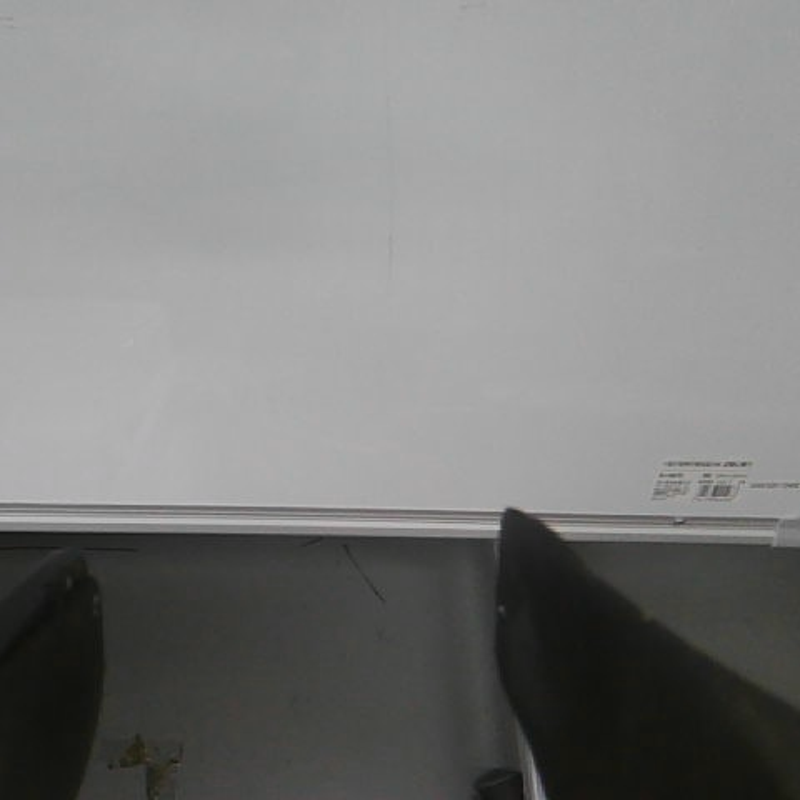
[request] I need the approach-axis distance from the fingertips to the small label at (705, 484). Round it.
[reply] about 29 cm
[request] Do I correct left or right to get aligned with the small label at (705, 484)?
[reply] right
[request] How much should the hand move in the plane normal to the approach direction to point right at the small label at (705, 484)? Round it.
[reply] right: 21 cm and down: 13 cm
